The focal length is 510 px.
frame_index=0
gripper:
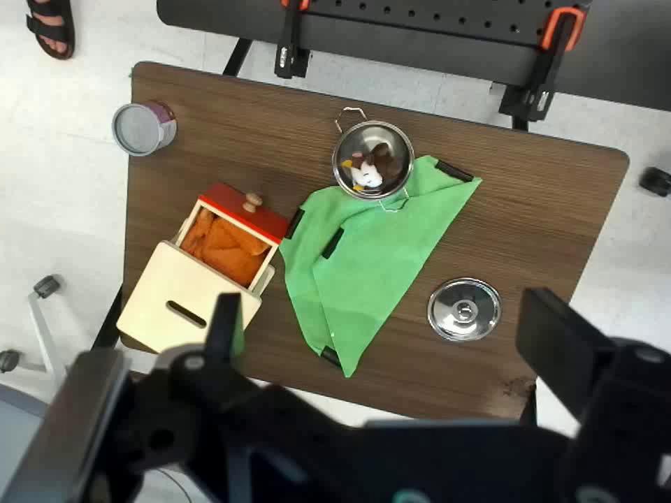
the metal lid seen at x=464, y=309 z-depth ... 72.0cm
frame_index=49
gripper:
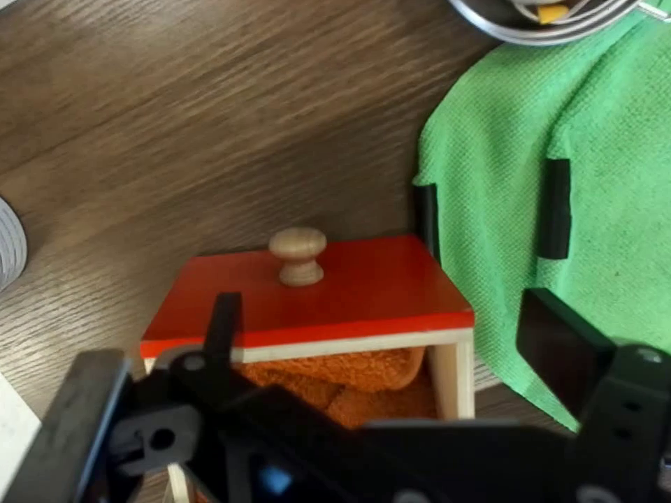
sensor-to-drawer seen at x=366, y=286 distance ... 21.0cm
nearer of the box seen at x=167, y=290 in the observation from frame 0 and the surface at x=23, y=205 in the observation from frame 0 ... the box seen at x=167, y=290 in the observation from frame 0
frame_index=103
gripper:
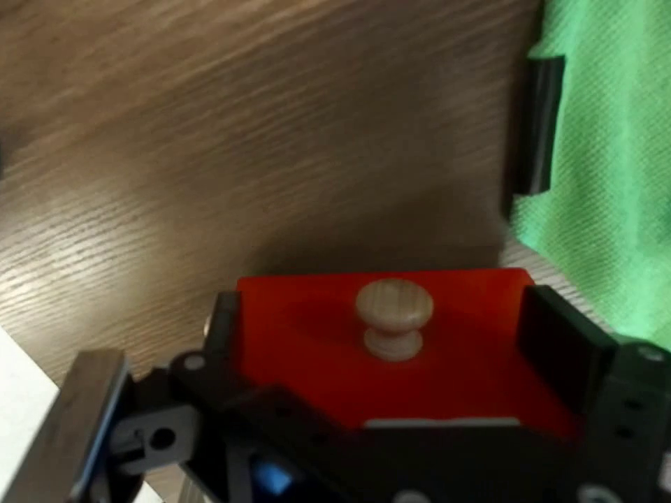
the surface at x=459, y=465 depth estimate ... 8.8cm
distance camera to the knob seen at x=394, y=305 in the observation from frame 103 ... 16.3cm
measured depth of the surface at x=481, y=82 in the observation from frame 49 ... 23.5cm
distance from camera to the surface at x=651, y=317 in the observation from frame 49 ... 27.3cm
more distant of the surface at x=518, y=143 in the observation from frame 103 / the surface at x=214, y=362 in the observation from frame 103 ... the surface at x=518, y=143 in the observation from frame 103
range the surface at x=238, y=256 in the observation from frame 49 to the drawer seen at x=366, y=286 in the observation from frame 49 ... 8.2cm
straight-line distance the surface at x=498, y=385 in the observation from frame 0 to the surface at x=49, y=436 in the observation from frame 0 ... 74.9cm
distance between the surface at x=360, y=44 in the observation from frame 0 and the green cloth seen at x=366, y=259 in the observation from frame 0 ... 28.0cm
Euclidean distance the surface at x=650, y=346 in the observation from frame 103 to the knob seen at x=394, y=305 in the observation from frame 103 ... 6.6cm
